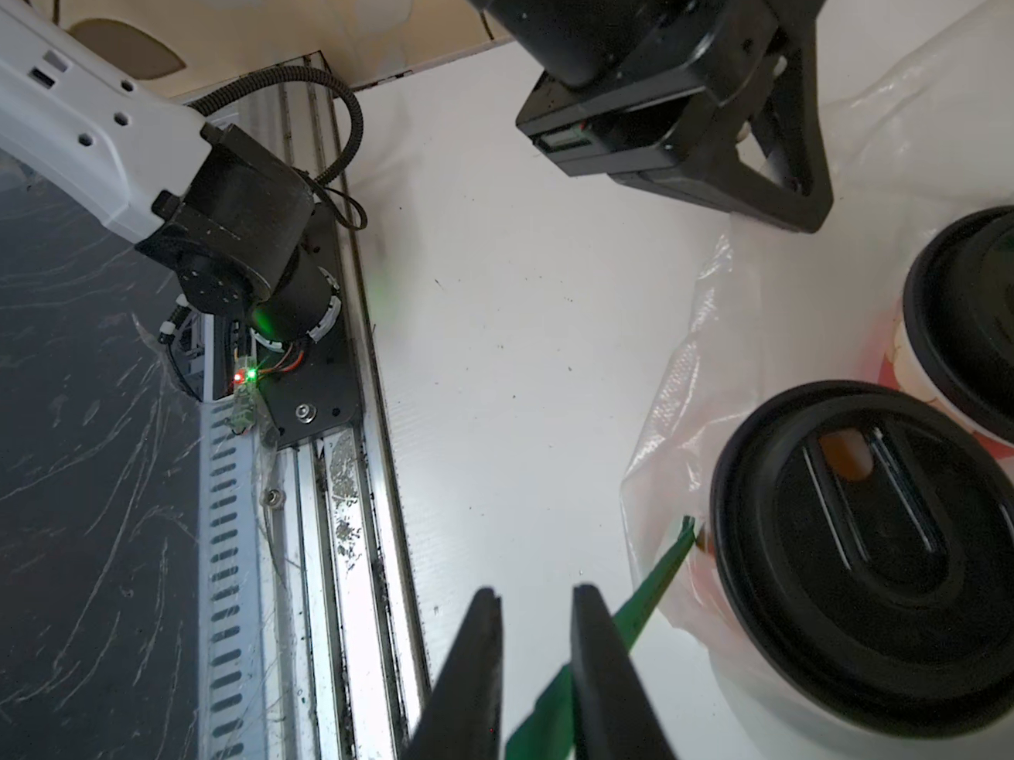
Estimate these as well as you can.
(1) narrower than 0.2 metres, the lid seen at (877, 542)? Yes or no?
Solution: yes
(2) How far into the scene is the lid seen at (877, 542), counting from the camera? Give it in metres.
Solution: around 0.146 metres
